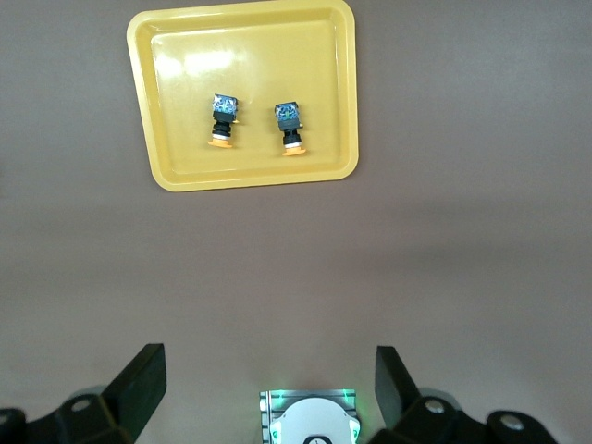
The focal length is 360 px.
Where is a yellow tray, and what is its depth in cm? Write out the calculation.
Pixel: (251, 176)
Endpoints: (139, 103), (356, 86)
Size in the image = √((356 - 139)² + (103 - 86)²) = 218 px
True size ≈ 33.6 cm
Distance = focal length × true size / size in the image = 360 × 33.6 / 218 = 55.5 cm
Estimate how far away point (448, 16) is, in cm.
54.1
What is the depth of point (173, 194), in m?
0.617
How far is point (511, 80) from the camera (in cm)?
56.7
